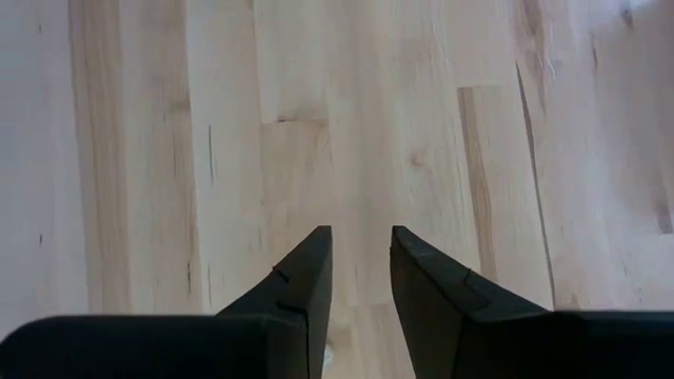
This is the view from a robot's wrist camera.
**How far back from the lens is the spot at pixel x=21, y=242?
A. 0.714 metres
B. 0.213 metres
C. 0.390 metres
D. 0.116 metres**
B.

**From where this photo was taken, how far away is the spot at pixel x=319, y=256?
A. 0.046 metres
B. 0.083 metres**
B.

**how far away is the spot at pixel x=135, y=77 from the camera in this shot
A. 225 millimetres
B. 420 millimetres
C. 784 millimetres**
A.

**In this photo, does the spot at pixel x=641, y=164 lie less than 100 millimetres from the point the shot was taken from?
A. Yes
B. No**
B.

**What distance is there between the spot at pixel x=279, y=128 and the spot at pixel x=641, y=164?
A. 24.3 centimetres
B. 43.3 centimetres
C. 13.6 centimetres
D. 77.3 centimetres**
A.

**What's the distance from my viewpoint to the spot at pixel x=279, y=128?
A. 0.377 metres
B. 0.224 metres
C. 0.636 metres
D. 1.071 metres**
B.

